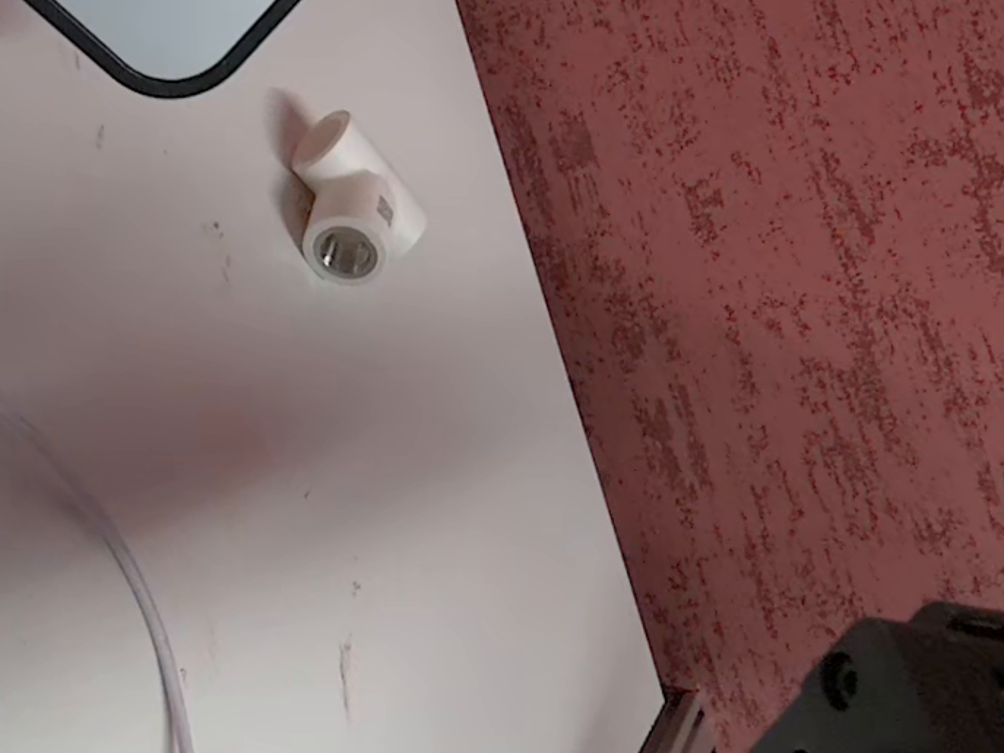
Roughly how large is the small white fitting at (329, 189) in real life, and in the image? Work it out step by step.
Real size ≈ 6.5 cm
Edges: (296, 148), (388, 264)
Size in pixels = √((388 - 296)² + (264 - 148)²) = 148 px
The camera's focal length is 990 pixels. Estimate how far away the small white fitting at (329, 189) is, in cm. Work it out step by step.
Depth = focal length · real size / size in pixels = 990 · 6.5 / 148 = 43.5 cm
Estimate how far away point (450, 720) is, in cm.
44.5
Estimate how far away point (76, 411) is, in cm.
30.7
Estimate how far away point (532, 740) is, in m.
0.505
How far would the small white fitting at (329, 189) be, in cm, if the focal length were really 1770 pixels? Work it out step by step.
Depth = focal length · real size / size in pixels = 1770 · 6.5 / 148 = 77.7 cm
